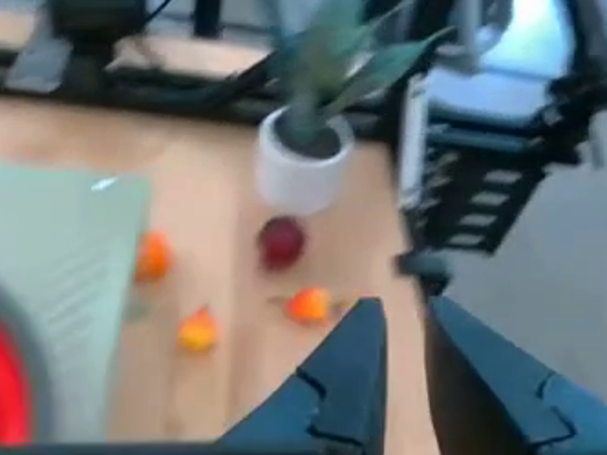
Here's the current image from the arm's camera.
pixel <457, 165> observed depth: 79.5 cm
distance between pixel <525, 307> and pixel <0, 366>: 181.6 cm
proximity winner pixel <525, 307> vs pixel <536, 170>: Pixel <536, 170>
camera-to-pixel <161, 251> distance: 56.1 cm
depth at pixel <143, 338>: 51.5 cm
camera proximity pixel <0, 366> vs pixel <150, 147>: Pixel <0, 366>
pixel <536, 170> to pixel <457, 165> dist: 11.4 cm
